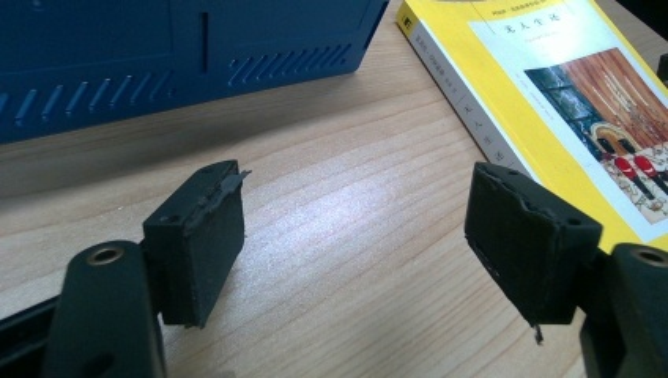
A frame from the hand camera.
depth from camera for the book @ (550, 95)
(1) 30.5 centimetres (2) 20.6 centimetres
2
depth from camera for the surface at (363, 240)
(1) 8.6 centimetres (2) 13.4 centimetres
2
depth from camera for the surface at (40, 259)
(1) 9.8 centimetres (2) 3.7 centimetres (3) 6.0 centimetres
1
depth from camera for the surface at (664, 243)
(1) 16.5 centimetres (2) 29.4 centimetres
1
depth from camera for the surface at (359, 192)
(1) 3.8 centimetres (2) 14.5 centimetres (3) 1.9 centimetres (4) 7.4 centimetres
2
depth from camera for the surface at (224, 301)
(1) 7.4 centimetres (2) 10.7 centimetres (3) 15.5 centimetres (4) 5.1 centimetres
2
